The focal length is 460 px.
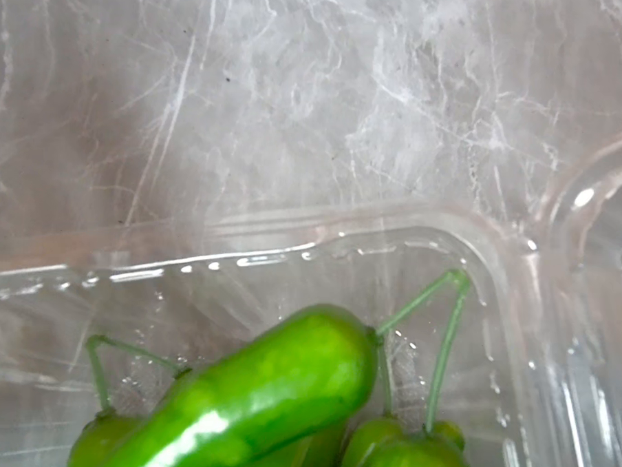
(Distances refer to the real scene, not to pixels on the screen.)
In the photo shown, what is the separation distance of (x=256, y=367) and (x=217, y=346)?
61 mm

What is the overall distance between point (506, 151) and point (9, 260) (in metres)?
0.171

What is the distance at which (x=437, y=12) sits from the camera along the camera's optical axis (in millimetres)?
178

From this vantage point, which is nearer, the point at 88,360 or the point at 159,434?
the point at 159,434

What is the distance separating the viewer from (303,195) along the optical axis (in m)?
0.163

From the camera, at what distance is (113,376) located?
0.153 meters

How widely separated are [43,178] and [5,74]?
45mm

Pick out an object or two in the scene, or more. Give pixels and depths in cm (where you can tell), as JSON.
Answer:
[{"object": "small green peppers", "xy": [222, 422], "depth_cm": 9.2}, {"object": "open container", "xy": [492, 251]}]

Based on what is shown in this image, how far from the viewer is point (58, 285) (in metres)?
0.166

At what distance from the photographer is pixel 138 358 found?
0.154 meters

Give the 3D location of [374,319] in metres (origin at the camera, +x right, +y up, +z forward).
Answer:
(0.021, -0.026, 0.145)

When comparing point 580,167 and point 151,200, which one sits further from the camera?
point 151,200

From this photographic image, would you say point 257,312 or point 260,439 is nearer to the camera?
point 260,439

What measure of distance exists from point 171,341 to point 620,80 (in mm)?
176

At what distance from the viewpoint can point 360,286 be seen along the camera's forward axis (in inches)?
5.87

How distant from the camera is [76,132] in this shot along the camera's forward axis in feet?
0.606

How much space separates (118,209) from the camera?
17.2 centimetres

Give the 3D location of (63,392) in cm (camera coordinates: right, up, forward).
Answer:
(-7.6, -4.7, 15.4)
